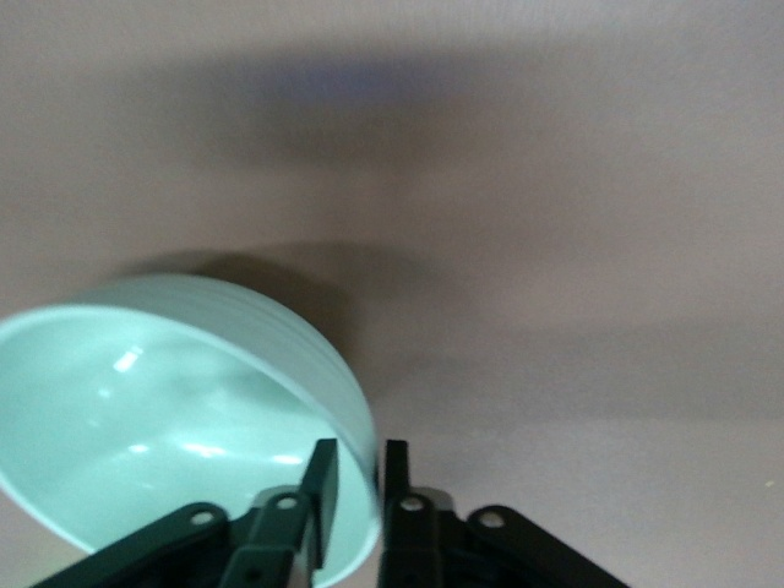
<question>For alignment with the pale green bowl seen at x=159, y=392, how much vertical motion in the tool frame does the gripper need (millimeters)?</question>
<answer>Up: 18 millimeters</answer>
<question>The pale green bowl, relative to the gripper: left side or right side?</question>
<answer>Left</answer>
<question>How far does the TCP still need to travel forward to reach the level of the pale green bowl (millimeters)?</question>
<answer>About 27 millimeters</answer>
